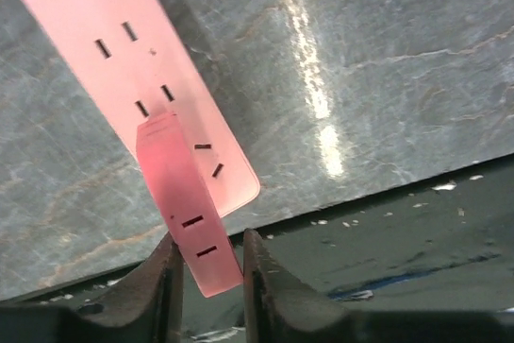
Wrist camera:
Reading the image line by line, starting at the top like a page of text, which of the pink adapter block at [174, 180] or the pink power strip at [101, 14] comes earlier?
the pink power strip

I want to add a text label beside the pink power strip on its side away from the gripper. Should it go to the right or left of the pink power strip?
left

